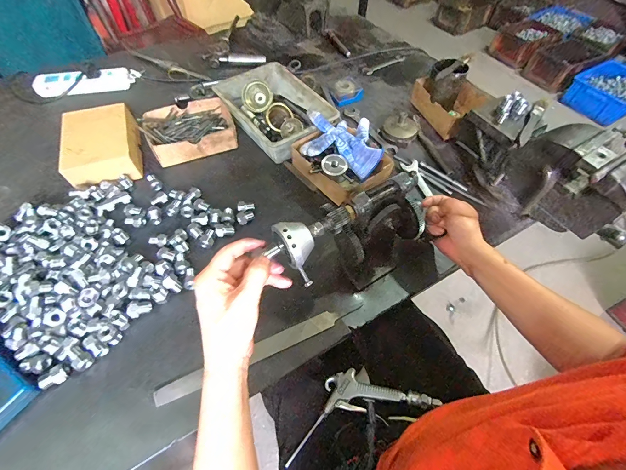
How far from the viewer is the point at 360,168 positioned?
1.944ft

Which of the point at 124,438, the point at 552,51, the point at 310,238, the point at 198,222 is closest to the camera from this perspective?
the point at 310,238

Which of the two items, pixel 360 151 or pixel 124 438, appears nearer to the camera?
pixel 124 438

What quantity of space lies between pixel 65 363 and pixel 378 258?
46.0cm

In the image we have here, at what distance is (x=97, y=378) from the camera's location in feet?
1.338

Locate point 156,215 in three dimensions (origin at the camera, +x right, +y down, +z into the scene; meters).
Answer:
(-0.277, -0.034, 0.551)

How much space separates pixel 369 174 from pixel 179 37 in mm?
1536

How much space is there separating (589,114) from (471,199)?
206.7cm

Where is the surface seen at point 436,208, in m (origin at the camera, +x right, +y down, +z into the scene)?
(0.196, -0.042, 0.491)

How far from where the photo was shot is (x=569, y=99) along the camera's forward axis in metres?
1.902

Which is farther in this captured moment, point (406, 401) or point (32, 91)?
point (32, 91)

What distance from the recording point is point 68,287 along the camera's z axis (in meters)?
0.447

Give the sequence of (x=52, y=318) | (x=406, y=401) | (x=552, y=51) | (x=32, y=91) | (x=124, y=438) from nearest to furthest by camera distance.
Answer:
(x=124, y=438)
(x=52, y=318)
(x=406, y=401)
(x=32, y=91)
(x=552, y=51)

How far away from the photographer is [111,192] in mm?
568

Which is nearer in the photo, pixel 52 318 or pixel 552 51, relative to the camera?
pixel 52 318

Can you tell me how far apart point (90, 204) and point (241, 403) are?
0.481 metres

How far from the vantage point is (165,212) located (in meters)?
0.558

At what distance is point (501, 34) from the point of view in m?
2.160

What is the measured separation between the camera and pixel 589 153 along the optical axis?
18.24 inches

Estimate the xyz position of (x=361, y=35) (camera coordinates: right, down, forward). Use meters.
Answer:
(0.152, -0.624, 0.970)

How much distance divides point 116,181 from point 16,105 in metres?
0.404

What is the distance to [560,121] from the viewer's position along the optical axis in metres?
2.017

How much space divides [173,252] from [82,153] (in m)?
0.273
